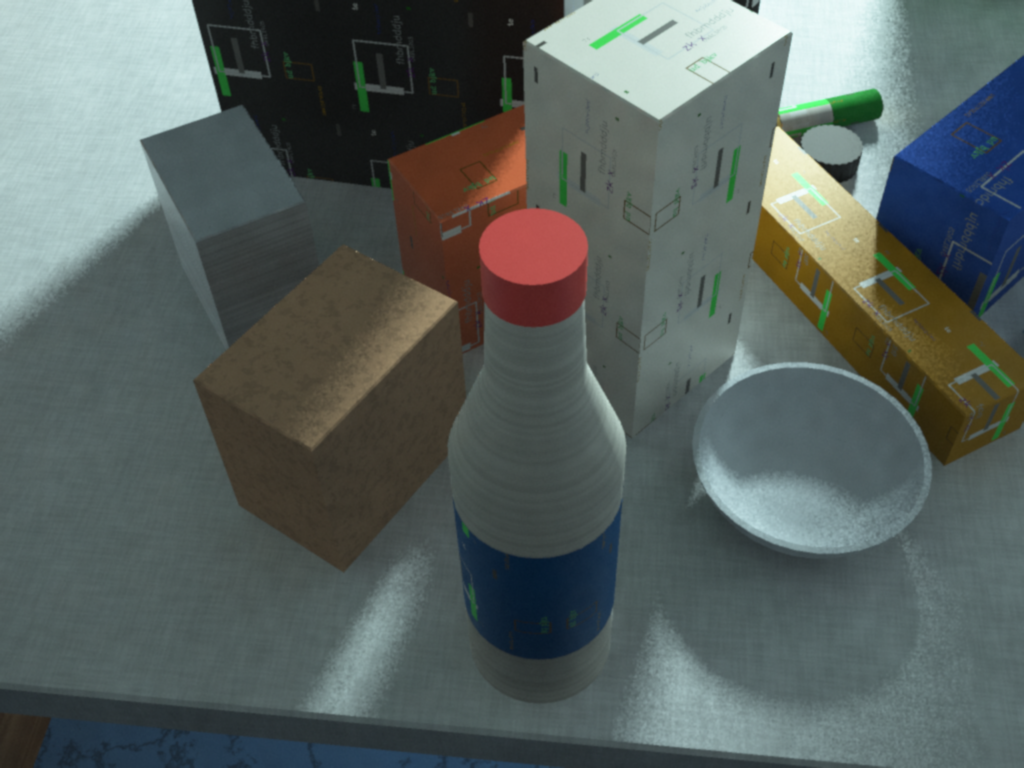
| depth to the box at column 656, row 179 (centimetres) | 45 |
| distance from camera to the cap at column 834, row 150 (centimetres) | 68 |
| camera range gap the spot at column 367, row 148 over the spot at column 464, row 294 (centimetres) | 9 |
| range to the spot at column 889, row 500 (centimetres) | 53 |
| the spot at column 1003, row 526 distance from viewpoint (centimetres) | 54 |
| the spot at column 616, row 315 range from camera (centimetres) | 52 |
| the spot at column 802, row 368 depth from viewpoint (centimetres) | 56 |
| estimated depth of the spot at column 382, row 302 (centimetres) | 51 |
